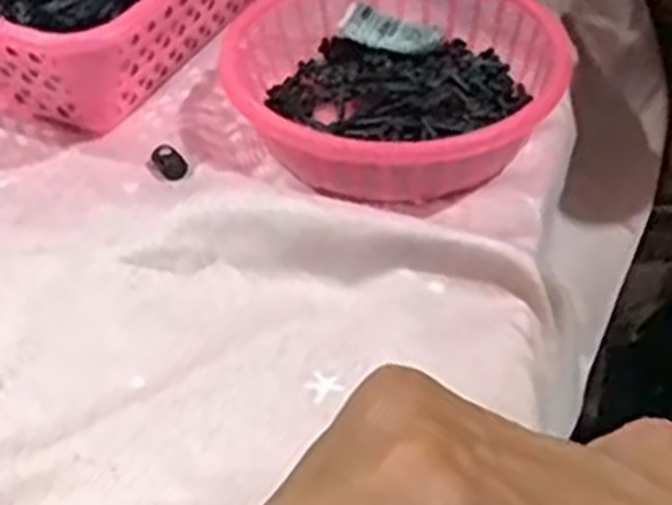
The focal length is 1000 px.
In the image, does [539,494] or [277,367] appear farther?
[277,367]

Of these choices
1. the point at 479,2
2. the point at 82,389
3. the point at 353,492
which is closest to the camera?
the point at 353,492

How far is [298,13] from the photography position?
1.787 feet

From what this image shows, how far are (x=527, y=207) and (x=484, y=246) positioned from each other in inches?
2.09

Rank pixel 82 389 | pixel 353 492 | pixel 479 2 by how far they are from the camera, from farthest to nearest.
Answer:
pixel 479 2 → pixel 82 389 → pixel 353 492

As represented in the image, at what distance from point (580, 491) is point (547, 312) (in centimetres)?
21.1

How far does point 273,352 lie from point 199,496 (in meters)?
0.071

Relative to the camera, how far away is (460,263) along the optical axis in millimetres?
433

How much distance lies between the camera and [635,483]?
0.776 feet

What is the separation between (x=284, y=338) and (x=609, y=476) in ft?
0.689

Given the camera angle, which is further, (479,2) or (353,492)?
(479,2)

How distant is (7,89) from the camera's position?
0.525m

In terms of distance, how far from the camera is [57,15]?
551mm

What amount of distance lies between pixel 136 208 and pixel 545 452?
281 millimetres

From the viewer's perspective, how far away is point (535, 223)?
1.532 feet

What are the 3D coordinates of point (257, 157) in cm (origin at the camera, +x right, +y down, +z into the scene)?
(-3.9, -4.8, 50.0)

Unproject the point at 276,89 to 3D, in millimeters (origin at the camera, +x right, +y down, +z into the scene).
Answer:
(-31, -87, 524)

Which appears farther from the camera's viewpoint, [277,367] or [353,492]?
[277,367]

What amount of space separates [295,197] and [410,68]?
0.129m

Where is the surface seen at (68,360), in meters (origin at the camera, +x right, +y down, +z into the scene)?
(-0.109, 0.043, 0.414)

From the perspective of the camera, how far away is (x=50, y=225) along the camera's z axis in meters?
0.461

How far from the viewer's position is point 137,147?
1.647 ft

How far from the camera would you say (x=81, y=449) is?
0.383 metres
